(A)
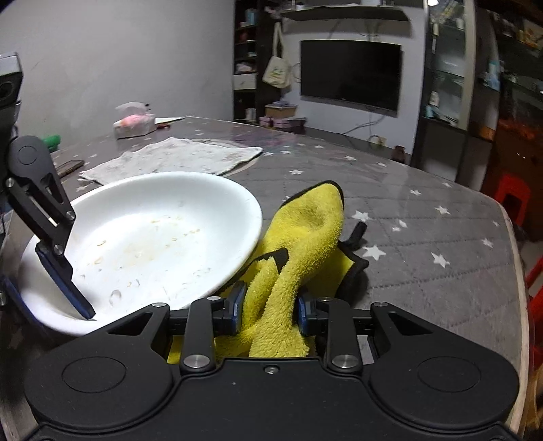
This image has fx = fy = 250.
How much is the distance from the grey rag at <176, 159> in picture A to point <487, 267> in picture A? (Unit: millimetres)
531 mm
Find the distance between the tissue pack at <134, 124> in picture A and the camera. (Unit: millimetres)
641 mm
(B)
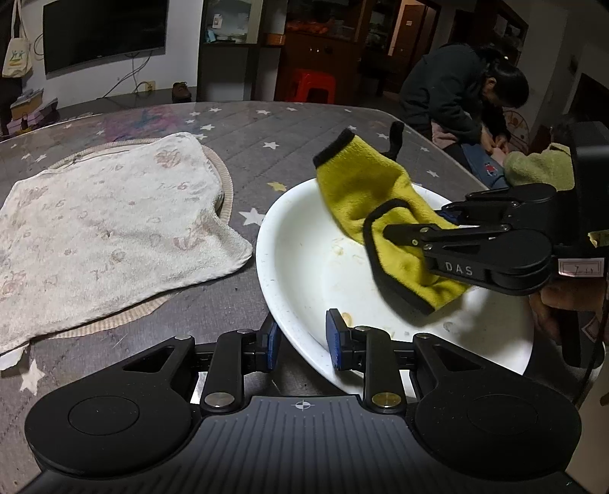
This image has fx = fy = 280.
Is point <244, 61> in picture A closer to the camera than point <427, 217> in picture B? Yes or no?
no
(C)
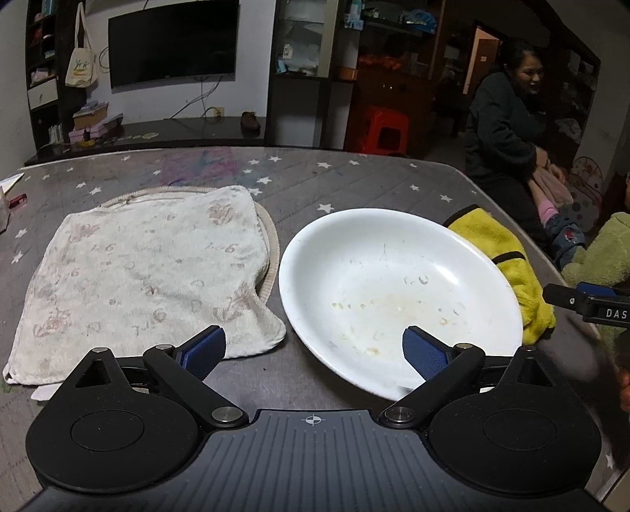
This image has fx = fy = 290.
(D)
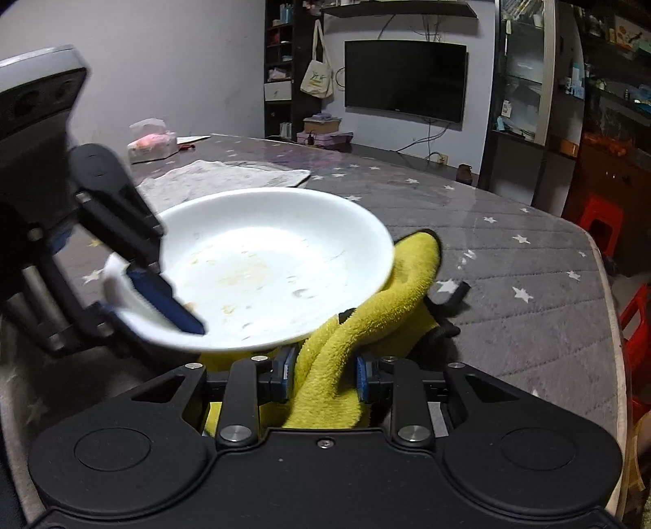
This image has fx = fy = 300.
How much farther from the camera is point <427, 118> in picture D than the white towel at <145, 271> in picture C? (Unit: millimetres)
1794 mm
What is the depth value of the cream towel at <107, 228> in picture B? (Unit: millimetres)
214 mm
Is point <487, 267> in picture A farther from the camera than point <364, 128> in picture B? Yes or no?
no
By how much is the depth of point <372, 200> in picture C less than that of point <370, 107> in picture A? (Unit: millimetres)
1597 mm
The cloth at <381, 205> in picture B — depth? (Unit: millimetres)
240 mm
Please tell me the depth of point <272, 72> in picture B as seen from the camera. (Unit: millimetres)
1915 mm
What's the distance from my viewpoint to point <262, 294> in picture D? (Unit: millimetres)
226 mm
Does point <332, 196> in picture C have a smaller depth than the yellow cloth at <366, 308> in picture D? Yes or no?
no
